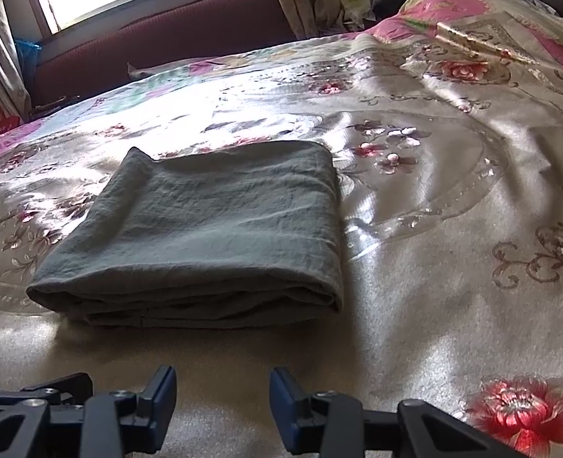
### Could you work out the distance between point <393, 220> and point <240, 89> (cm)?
56.4 cm

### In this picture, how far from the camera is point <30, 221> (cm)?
40.4 cm

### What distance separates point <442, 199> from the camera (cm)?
29.8 cm

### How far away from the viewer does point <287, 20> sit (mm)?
2033 mm

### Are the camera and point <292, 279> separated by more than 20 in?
nope

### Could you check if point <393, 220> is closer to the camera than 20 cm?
nope

